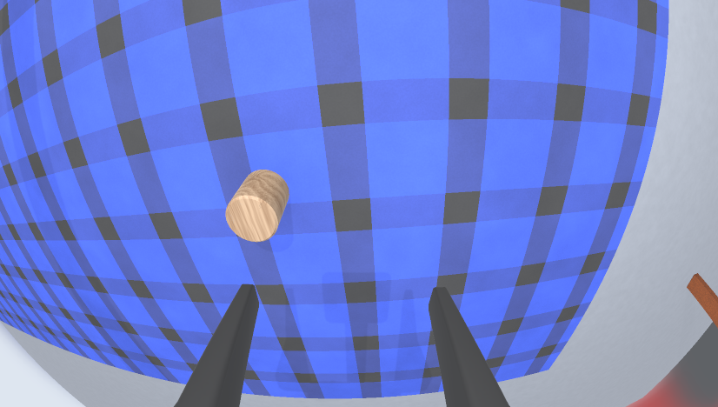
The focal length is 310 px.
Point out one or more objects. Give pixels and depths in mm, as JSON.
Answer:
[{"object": "cylinder", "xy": [258, 206], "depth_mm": 127}]

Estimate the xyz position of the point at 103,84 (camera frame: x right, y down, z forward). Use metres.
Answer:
(-0.140, -0.065, 0.121)

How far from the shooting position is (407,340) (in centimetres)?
22.1

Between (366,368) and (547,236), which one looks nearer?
(547,236)

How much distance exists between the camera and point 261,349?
230 millimetres

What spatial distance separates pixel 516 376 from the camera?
0.880 ft

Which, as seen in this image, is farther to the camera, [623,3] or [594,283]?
[594,283]

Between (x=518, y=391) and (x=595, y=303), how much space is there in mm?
948

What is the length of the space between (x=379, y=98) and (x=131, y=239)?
185 mm

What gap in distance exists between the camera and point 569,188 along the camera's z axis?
0.155 meters

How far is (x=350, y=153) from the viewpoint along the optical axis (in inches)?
5.74

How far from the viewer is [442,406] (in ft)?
5.813

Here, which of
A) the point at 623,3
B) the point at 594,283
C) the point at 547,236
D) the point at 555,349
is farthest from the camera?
the point at 555,349

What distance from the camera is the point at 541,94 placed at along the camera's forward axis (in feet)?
0.422

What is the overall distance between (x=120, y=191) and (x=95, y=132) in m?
0.041

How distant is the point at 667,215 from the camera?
991 mm

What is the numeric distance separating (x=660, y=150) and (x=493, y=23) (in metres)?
1.374

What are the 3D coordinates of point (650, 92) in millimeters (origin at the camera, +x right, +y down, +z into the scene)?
(176, -67, 121)
